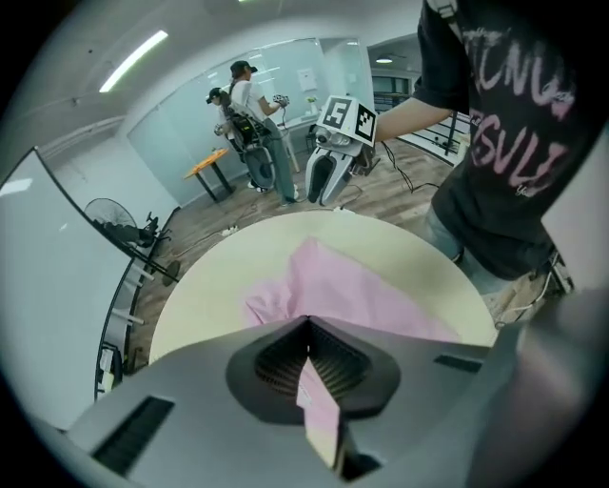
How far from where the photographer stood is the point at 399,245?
1.039 ft

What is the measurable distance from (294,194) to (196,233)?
1747 mm

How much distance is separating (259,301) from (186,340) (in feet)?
0.89

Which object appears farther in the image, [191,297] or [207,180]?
[207,180]

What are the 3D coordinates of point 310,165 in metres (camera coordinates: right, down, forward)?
(0.013, -0.168, 0.277)

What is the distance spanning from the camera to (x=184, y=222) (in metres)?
2.47

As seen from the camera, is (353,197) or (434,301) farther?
(353,197)

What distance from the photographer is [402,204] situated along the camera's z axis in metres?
1.35

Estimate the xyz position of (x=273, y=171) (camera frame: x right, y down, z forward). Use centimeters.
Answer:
(-34.5, -83.0, 146.7)

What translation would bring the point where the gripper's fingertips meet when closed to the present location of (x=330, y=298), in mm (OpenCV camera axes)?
(46, 57, 176)

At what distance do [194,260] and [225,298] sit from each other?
1.81 metres

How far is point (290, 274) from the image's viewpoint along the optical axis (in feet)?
1.15

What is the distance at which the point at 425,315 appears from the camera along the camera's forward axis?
20.8cm

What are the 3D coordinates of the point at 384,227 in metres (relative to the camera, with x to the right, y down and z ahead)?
(0.218, -0.051, 0.359)

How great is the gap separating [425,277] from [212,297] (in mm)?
552

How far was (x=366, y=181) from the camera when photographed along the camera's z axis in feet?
5.58

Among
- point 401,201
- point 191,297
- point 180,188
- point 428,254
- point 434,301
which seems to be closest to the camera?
point 434,301

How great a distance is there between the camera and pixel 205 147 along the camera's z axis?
2325mm

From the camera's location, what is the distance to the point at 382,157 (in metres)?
2.01

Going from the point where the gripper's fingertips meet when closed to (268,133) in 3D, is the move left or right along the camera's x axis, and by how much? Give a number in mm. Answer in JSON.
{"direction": "left", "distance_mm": 359}

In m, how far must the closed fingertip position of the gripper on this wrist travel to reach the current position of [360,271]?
0.23

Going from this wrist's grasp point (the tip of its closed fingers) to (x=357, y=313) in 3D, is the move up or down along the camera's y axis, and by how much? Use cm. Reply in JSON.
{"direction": "down", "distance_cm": 7.7}

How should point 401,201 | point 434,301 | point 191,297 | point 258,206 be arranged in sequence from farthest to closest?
1. point 258,206
2. point 401,201
3. point 191,297
4. point 434,301

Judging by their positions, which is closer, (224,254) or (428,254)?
(428,254)

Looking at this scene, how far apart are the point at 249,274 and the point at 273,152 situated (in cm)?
141.7

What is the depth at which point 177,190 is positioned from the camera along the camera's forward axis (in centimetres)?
274.8

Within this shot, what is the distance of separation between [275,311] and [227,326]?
137 millimetres
